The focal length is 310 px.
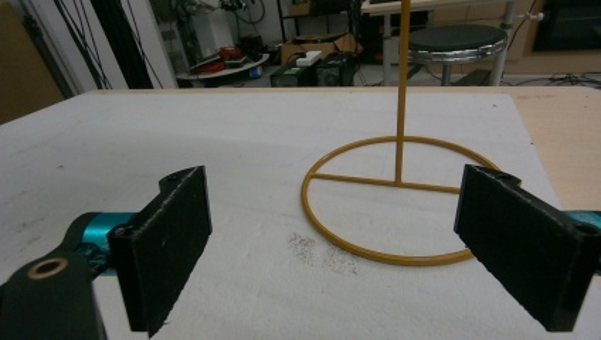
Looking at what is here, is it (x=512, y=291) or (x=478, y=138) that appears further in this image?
(x=478, y=138)

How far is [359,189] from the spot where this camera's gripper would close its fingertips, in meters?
0.145

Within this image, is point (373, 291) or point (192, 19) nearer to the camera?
point (373, 291)

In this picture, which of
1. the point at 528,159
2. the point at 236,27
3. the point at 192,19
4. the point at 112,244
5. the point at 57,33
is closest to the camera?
the point at 112,244

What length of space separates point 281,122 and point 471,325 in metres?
0.295

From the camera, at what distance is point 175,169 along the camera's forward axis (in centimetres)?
32.5

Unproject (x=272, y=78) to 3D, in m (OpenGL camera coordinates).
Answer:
(-0.144, 0.484, -1.639)

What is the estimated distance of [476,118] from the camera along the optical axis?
326 mm

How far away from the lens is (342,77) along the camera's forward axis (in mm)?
1803

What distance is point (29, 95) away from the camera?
1.533 m

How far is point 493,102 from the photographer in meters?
0.353

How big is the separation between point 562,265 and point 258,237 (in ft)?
0.595

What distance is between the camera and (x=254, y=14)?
306.8cm

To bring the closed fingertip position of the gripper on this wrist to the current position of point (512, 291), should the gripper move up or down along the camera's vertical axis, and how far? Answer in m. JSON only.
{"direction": "down", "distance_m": 0.025}

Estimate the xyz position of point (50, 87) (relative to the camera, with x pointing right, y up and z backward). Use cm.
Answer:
(-131.9, 43.7, -161.5)

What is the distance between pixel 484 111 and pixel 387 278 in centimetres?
25.6

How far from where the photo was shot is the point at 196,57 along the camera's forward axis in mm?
2963

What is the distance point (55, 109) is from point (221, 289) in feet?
2.089

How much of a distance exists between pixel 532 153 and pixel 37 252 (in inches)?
16.19

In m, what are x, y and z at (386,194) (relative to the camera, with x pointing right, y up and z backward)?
(0.067, -0.020, -0.241)

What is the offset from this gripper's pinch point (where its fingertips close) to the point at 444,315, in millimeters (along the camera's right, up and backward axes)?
(64, -67, -42)

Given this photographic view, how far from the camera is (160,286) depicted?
0.232 feet

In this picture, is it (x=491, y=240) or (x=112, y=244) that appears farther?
(x=491, y=240)

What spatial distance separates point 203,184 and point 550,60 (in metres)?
2.684

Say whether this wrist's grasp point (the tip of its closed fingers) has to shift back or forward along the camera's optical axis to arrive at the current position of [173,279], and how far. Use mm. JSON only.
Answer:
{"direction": "back", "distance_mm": 36}

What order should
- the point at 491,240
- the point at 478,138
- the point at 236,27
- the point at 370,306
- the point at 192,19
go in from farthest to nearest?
the point at 236,27 > the point at 192,19 > the point at 478,138 > the point at 370,306 > the point at 491,240

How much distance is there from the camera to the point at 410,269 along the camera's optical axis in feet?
0.590
